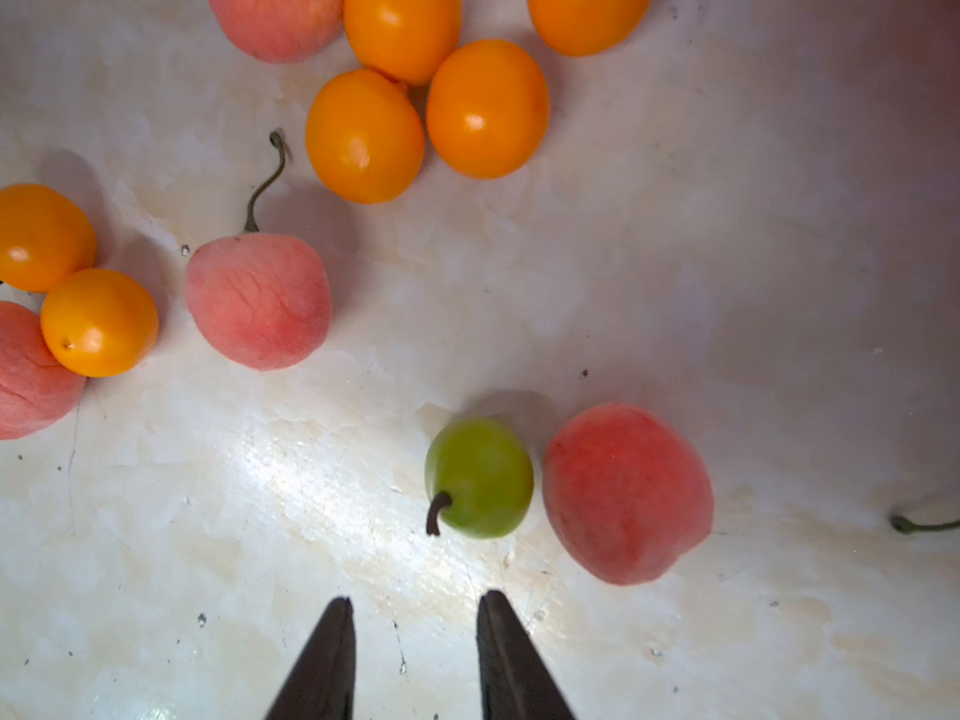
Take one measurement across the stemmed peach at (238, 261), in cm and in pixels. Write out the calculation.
Actual span: about 3.1 cm
Opposite edges: (185, 278), (304, 242)
Span in pixels = sqrt((304 - 185)^2 + (278 - 242)^2) = 124 px
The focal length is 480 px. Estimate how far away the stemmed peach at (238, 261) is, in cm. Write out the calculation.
Depth = focal length * actual span / span in pixels = 480 * 3.1 / 124 = 12.0 cm
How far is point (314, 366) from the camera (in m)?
0.161
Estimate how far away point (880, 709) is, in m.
0.138
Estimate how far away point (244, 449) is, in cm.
16.7
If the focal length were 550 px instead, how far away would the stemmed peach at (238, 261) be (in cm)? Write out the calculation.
Depth = focal length * actual span / span in pixels = 550 * 3.1 / 124 = 13.8 cm
